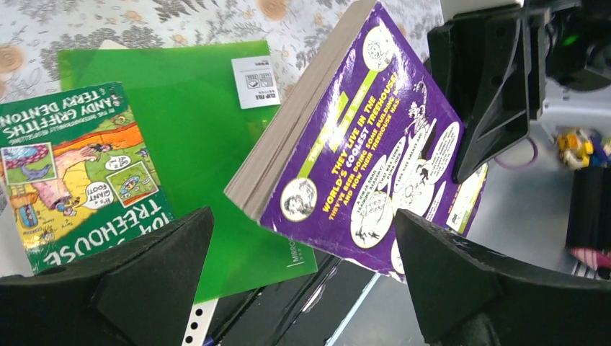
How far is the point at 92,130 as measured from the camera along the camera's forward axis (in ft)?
1.072

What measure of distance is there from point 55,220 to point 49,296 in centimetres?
31.6

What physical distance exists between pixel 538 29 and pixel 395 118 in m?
0.134

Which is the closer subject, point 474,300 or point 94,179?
point 474,300

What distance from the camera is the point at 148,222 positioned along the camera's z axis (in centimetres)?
32.9

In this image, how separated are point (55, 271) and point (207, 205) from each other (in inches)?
12.06

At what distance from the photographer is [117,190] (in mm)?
324

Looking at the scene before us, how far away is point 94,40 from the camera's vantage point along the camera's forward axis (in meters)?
0.369

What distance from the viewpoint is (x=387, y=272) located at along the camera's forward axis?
0.209 meters

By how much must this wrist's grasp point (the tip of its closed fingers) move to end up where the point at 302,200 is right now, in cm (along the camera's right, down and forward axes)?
(0.0, -0.7, 1.0)

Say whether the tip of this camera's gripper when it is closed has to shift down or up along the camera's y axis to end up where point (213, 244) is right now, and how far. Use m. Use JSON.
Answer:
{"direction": "down", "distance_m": 0.062}

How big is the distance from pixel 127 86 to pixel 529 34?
15.87 inches

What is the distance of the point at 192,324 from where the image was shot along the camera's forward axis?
352mm

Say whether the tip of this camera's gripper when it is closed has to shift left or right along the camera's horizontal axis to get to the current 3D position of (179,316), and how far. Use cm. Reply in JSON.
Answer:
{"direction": "left", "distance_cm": 4.4}

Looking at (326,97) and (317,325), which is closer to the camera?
(326,97)

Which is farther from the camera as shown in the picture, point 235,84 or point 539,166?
point 539,166

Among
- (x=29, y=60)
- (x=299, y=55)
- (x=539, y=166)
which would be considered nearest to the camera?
(x=29, y=60)

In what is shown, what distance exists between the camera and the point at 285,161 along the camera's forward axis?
15.2 cm

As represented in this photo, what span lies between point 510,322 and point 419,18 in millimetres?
651

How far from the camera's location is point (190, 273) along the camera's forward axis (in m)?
0.121

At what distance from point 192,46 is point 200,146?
0.142 metres

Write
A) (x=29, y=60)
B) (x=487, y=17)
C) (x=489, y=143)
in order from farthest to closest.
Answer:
(x=29, y=60)
(x=489, y=143)
(x=487, y=17)

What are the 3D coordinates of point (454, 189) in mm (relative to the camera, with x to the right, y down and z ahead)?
(117, 11, 245)

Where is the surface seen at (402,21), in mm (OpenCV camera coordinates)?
(178, -288, 573)

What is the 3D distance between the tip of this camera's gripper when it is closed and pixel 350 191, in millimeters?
41

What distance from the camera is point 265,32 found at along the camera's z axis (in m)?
0.460

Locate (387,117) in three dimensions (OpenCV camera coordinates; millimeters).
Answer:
(47, -35, 182)
